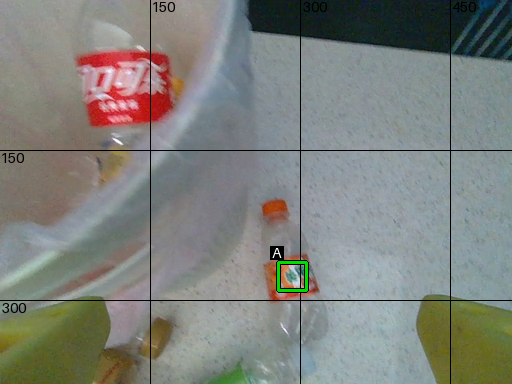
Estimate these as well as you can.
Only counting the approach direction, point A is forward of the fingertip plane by 18.2 centimeters.
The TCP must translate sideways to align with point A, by 3.4 centimeters right.
